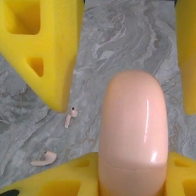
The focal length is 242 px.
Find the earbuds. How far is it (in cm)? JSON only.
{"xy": [50, 157], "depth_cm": 31.3}
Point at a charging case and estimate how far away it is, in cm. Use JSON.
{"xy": [132, 124], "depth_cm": 6.4}
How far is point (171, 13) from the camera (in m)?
0.57
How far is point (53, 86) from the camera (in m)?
0.07
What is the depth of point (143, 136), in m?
0.06
